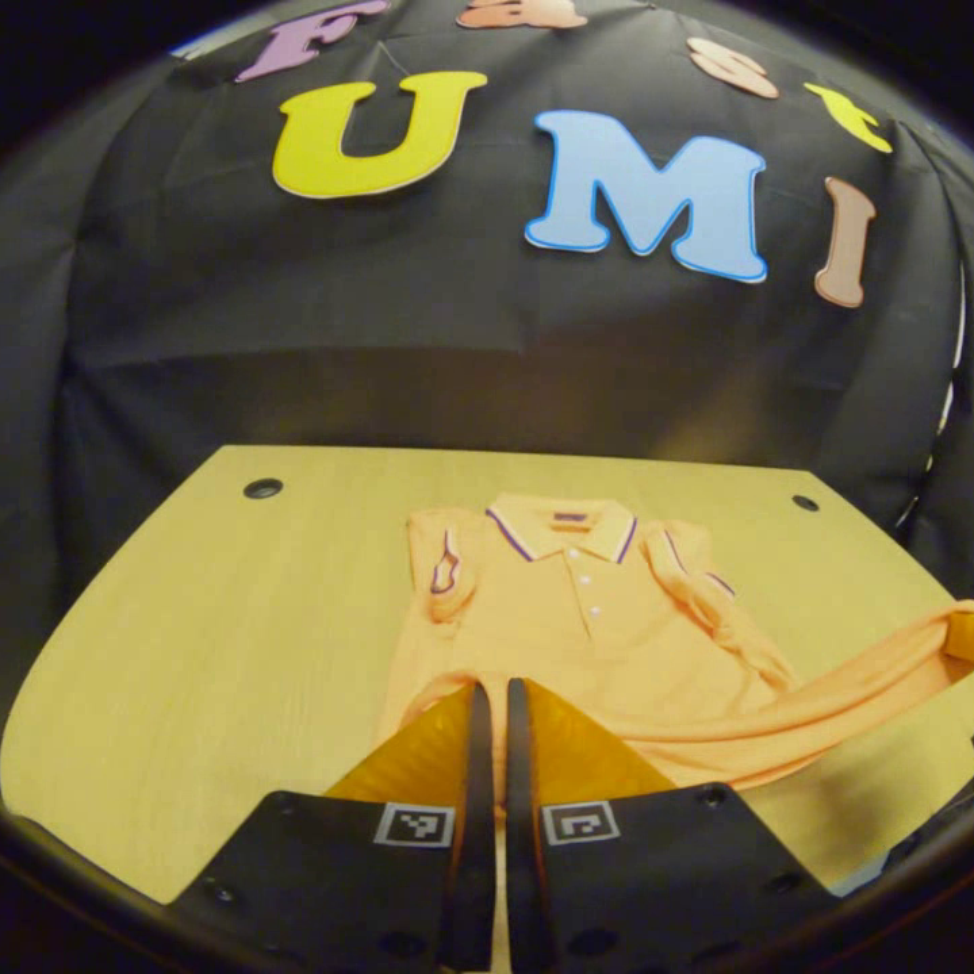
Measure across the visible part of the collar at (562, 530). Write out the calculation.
Real size ≈ 16.5 cm
Edge pixels: (498, 526), (635, 535)
Size in pixels = √((635 − 498)² + (535 − 526)²) = 137 px
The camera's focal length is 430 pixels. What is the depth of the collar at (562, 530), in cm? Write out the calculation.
Distance = focal length × real size / size in pixels = 430 × 16.5 / 137 = 51.8 cm
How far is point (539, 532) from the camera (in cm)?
49.7
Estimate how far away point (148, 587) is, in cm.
34.0
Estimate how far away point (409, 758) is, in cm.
9.2
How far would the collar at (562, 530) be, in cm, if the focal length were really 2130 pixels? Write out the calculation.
Distance = focal length × real size / size in pixels = 2130 × 16.5 / 137 = 256.5 cm
